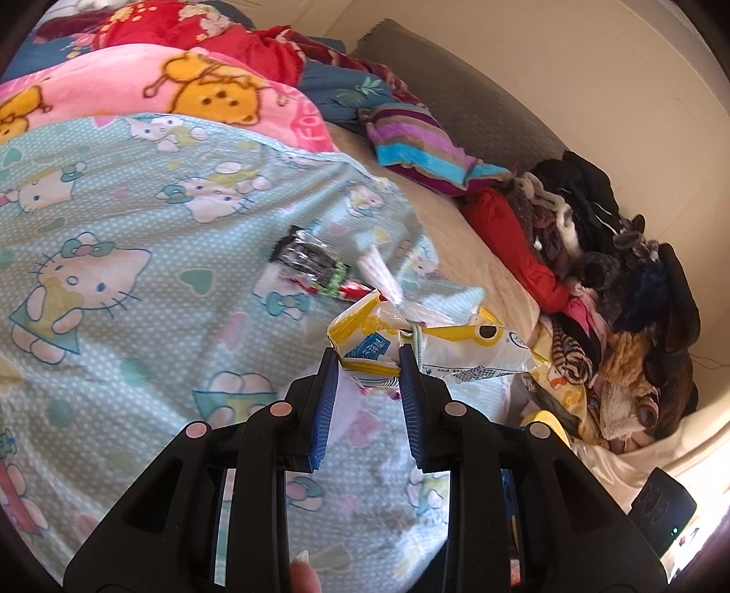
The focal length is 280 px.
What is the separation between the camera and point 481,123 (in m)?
1.281

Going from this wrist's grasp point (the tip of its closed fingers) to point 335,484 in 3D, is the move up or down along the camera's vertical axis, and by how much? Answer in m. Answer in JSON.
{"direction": "down", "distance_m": 0.104}

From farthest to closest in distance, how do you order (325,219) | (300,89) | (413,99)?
1. (413,99)
2. (300,89)
3. (325,219)

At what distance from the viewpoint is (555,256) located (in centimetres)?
86.6

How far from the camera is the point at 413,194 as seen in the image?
26.70 inches

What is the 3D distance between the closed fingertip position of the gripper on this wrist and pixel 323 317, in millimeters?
135

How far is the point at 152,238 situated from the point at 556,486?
28.0 centimetres

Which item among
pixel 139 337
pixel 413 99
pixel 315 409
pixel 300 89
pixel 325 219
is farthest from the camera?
pixel 413 99

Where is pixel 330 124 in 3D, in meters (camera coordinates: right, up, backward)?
(-0.096, 0.469, -0.690)

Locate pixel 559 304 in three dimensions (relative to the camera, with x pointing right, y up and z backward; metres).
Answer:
(0.692, -0.051, -0.826)

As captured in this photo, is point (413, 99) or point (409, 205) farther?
point (413, 99)

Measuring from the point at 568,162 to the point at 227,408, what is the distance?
1.356 metres

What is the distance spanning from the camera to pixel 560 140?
1.201 m

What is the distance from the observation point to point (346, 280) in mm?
275

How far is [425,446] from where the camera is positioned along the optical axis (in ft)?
0.224

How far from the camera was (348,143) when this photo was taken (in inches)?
25.75

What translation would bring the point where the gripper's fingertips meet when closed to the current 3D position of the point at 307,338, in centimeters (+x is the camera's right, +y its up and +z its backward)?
(-4.9, -0.7, -10.7)

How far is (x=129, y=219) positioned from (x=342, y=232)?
24.6cm

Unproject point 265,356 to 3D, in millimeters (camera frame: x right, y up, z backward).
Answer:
(-77, -51, -204)

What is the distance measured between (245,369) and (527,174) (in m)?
1.083

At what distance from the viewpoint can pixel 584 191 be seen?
0.855 m

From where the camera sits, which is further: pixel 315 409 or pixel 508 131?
pixel 508 131

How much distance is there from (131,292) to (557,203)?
1.130 m

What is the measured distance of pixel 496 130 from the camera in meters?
1.249

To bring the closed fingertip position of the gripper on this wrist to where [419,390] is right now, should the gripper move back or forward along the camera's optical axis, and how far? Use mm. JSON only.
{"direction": "back", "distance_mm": 39}

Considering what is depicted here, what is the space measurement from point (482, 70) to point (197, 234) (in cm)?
204.4

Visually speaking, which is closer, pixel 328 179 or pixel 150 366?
pixel 150 366
